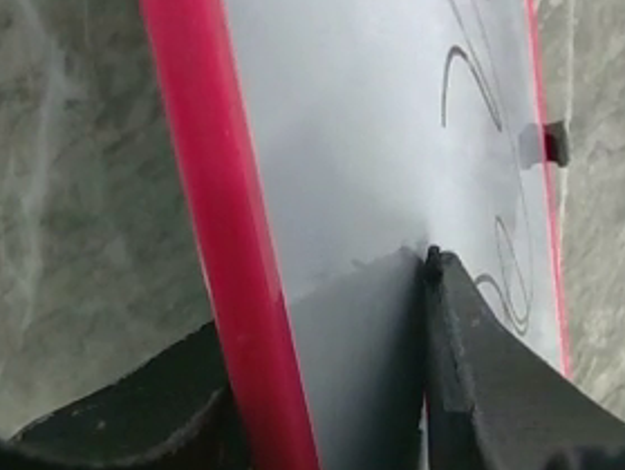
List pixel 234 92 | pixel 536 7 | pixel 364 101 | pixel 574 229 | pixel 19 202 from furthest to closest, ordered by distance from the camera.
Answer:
pixel 574 229 > pixel 536 7 > pixel 19 202 > pixel 364 101 > pixel 234 92

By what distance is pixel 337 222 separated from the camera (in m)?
0.100

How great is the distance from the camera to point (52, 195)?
27.5cm

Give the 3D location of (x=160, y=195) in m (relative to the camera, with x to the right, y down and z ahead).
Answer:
(-0.049, -0.013, 0.296)

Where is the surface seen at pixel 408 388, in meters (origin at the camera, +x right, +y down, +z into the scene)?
(0.014, 0.021, 0.125)

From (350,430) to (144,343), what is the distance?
211 millimetres

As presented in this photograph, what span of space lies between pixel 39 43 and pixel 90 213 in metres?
0.055

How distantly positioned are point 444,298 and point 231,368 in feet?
0.130

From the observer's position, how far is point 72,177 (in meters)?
0.277

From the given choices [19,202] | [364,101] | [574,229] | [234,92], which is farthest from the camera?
[574,229]

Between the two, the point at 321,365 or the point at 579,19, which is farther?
the point at 579,19

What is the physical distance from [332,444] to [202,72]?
44 mm

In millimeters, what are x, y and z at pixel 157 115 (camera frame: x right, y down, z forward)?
(-50, -39, 290)

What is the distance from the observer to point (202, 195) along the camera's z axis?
3.03 inches

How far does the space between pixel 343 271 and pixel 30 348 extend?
7.96 inches

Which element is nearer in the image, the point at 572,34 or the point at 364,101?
the point at 364,101

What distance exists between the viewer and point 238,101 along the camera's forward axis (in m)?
0.077

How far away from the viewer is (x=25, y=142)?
0.266 meters

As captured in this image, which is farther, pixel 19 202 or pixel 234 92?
pixel 19 202

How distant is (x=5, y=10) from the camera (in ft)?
0.837

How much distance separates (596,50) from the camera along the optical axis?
1.393 ft

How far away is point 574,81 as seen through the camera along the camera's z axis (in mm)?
418

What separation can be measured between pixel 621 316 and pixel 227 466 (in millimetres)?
436
